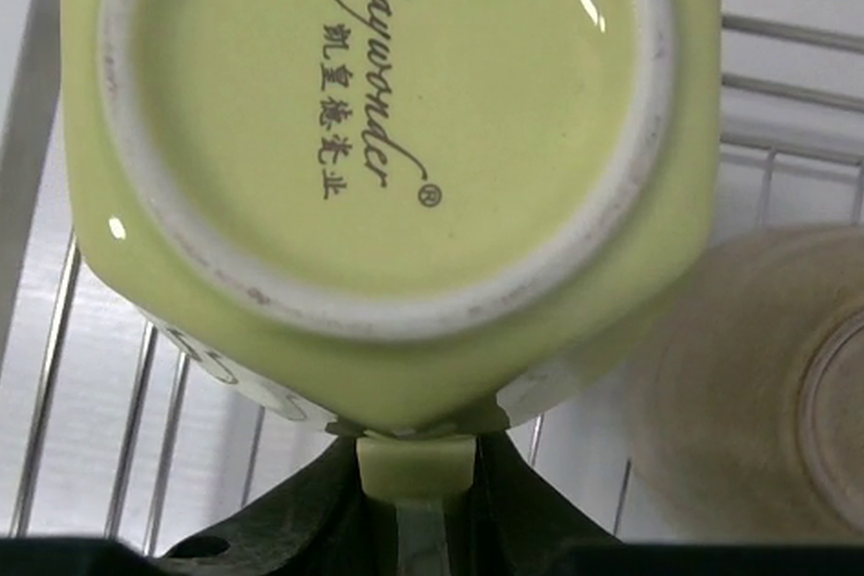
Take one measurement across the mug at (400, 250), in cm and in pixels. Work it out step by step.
True size ≈ 7.5 cm
Edges: (83, 250), (700, 250)
Size in pixels = 700 - 83 = 617 px
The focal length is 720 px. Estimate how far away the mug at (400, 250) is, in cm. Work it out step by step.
Distance from the camera = focal length · true size / size in pixels = 720 · 7.5 / 617 = 8.8 cm
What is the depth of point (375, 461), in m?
0.102
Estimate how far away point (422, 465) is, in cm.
10.0
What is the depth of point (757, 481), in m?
0.177
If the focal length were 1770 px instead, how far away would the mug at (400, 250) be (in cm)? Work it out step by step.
Distance from the camera = focal length · true size / size in pixels = 1770 · 7.5 / 617 = 21.5 cm
